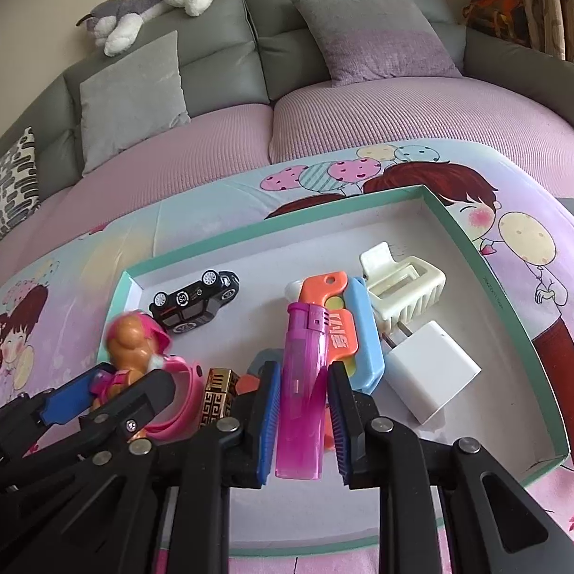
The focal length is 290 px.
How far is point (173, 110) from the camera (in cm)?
66.4
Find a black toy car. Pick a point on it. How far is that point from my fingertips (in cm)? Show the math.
Where the fingertips would meet: at (302, 374), depth ~ 12.9 cm
Black toy car: at (194, 304), depth ~ 20.2 cm
Forward = object depth - fingertip depth = 20.2 - 12.9 = 7.3 cm
Right of the fingertips ~ -7.9 cm
Down from the fingertips ~ -2.9 cm
Straight-line distance = sqrt(forward**2 + right**2 + down**2) = sqrt(7.3**2 + (-7.9)**2 + (-2.9)**2) = 11.1 cm
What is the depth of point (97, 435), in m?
0.074
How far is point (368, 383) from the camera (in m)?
0.128
